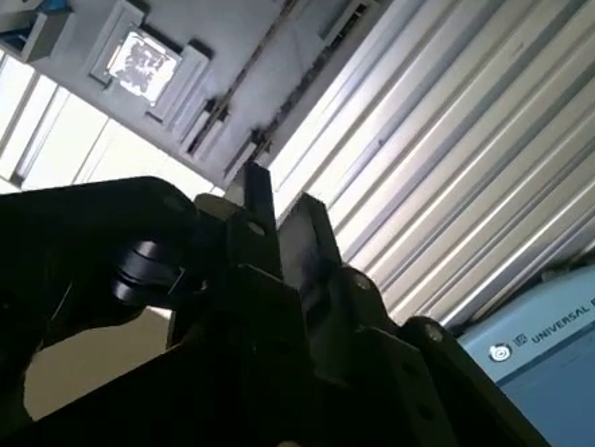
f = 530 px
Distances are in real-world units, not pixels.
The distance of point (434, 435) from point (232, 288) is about 38 mm.
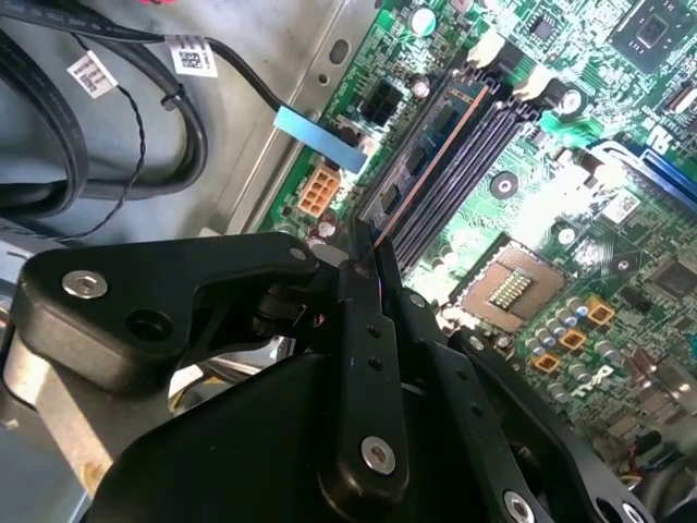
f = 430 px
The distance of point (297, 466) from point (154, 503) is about 21 mm.
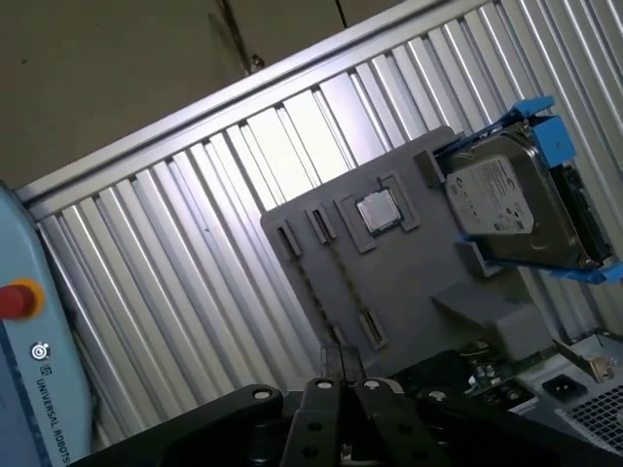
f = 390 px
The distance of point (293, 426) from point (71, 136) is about 1231 mm.
